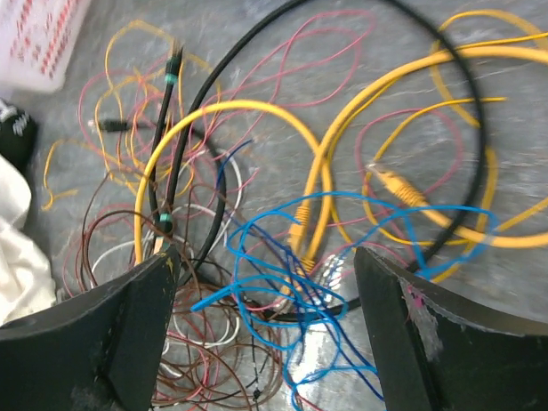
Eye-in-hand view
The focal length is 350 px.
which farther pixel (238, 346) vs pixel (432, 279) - Pixel (238, 346)
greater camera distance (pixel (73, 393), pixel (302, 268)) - Pixel (302, 268)
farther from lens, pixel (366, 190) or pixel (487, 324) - Pixel (366, 190)
